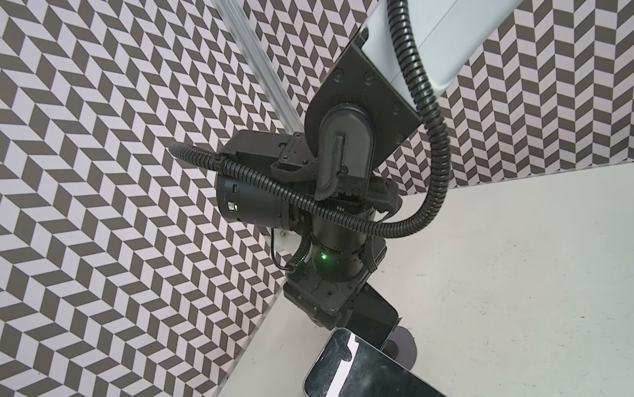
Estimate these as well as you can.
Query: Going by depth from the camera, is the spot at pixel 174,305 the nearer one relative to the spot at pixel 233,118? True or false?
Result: true
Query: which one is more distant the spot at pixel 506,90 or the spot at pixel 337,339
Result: spot at pixel 506,90
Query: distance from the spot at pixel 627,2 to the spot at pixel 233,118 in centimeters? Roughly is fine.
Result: 65
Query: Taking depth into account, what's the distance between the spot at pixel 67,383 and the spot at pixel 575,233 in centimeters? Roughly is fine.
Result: 72
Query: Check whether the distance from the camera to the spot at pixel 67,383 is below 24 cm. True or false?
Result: false
